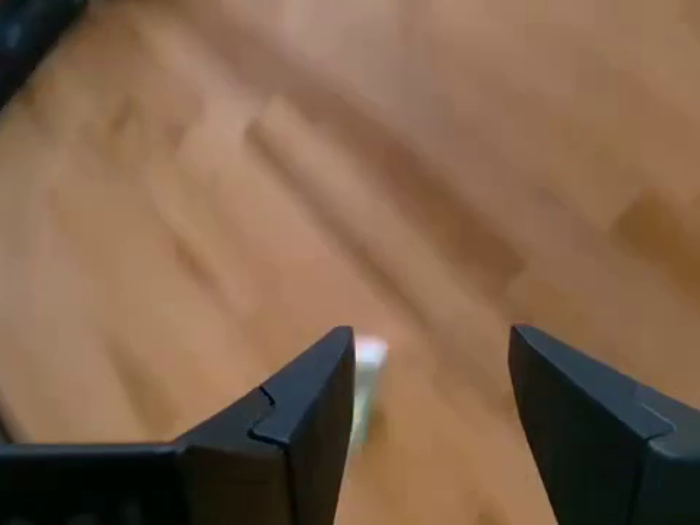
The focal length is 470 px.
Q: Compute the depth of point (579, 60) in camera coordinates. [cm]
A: 29.6
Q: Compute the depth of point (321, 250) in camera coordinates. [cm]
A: 34.5
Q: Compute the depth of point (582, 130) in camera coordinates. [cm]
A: 29.1
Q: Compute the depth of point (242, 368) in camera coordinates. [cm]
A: 35.6
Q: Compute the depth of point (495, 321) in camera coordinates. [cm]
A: 29.7
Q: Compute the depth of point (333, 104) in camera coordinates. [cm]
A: 35.5
